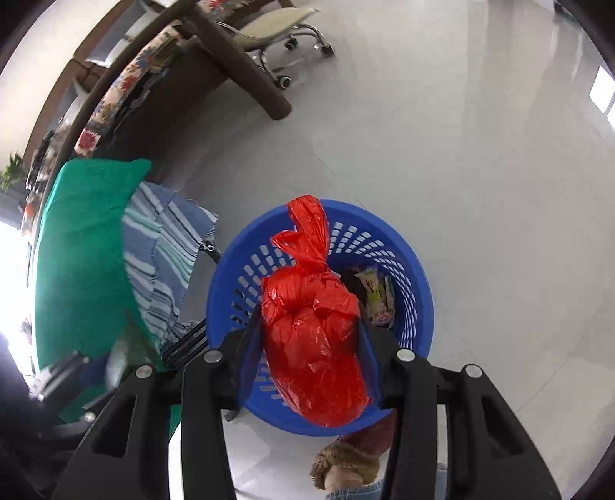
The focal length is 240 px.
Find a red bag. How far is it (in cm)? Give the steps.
Location: (310, 313)
Opposite edges: (262, 317), (358, 306)
Size in the image = √((358 - 262)² + (317 - 306)²) = 97 px
Actual size ≈ 4.3 cm
Distance = focal length · actual size / size in the image = 240 · 4.3 / 97 = 10.6 cm
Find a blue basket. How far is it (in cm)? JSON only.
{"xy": [238, 301], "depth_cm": 30.8}
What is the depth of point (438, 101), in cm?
46.1
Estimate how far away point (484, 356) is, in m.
0.336
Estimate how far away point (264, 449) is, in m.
0.452
